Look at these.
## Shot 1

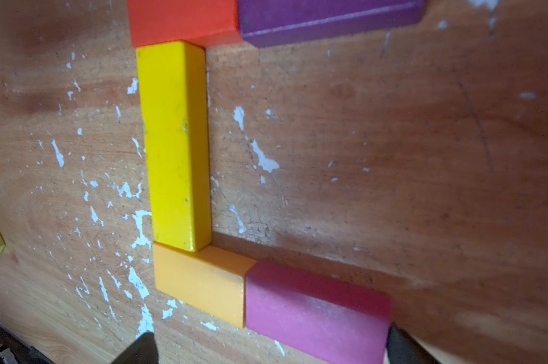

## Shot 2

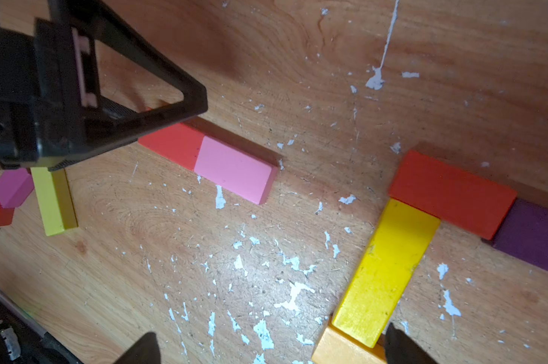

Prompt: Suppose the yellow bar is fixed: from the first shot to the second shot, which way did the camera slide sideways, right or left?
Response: left

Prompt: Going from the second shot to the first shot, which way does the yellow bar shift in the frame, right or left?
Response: left

